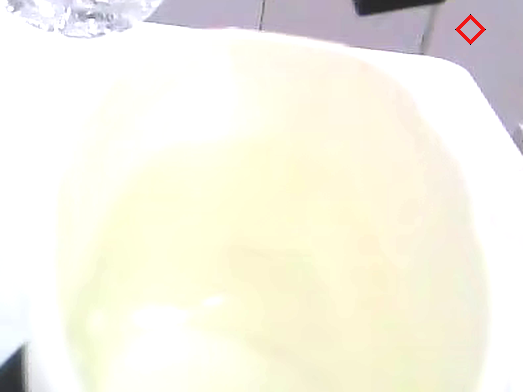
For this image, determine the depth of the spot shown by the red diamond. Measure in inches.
54.1 inches

